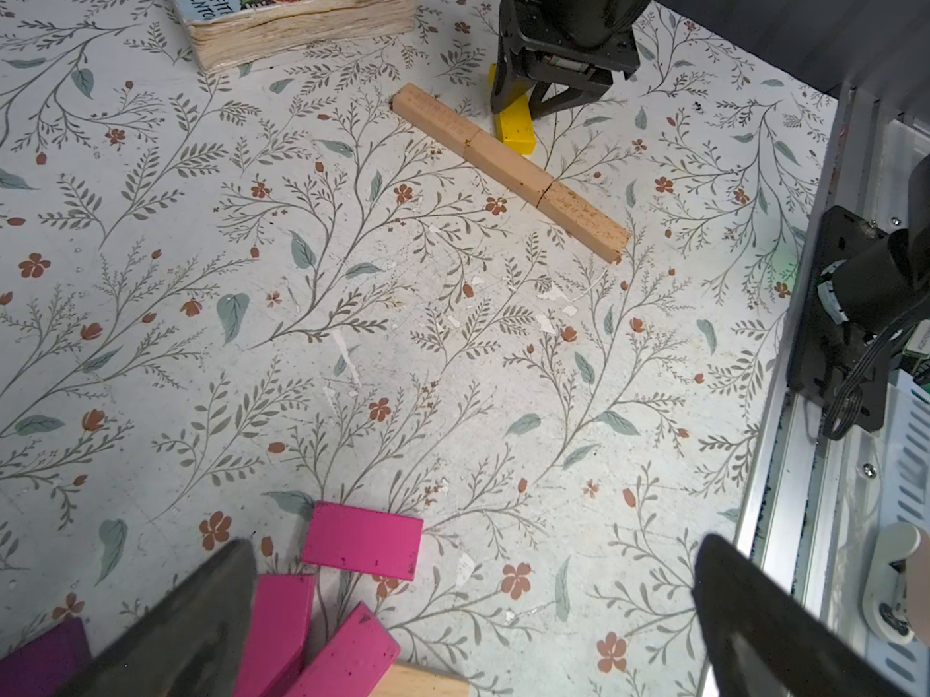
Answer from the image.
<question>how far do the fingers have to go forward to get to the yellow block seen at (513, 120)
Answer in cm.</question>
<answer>34.9 cm</answer>
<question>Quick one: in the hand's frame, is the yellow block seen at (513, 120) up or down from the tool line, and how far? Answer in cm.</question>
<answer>4.8 cm up</answer>
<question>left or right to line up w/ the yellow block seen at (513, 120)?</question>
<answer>right</answer>
